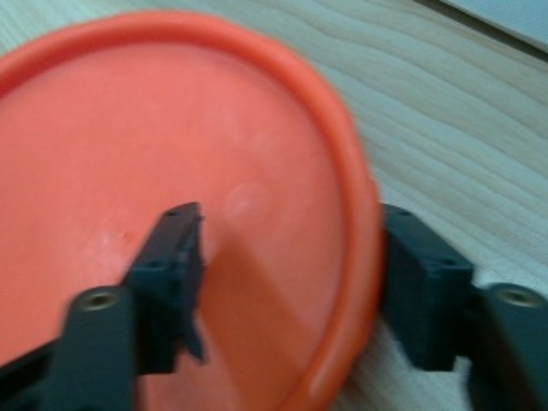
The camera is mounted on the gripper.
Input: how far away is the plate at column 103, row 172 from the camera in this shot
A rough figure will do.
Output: 12 cm
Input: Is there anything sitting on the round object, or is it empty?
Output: Empty
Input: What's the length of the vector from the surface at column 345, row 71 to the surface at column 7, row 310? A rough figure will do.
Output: 14 cm
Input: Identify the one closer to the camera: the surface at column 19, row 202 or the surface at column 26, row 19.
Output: the surface at column 19, row 202
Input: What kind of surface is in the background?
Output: It is a pale surface with a wood-grain pattern.
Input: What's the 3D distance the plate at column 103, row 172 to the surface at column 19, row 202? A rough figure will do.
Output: 3 cm
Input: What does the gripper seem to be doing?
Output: Grasping a round object by its rim
